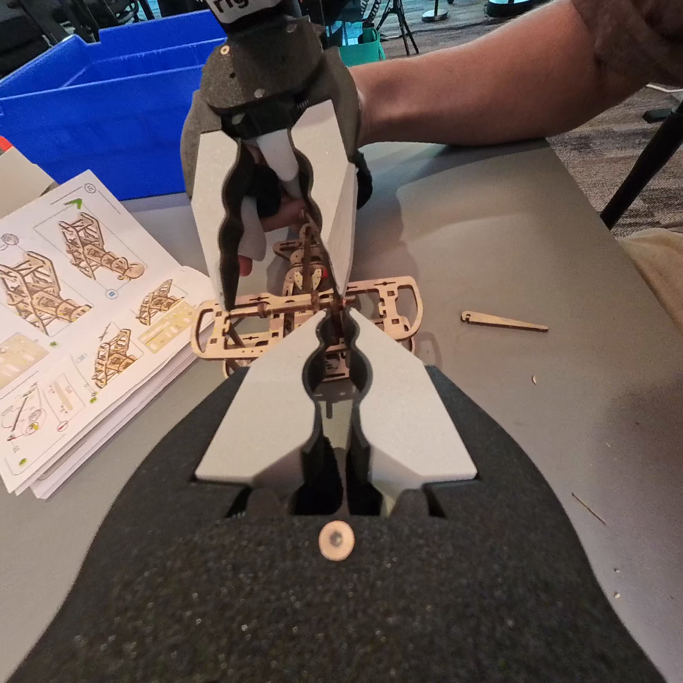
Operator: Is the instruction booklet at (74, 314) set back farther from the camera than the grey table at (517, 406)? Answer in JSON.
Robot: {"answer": true}
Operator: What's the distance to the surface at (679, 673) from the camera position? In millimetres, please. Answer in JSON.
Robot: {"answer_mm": 107}
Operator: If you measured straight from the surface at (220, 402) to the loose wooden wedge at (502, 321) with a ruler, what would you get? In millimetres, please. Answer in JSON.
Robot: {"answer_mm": 179}
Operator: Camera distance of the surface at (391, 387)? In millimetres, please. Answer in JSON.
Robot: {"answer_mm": 88}
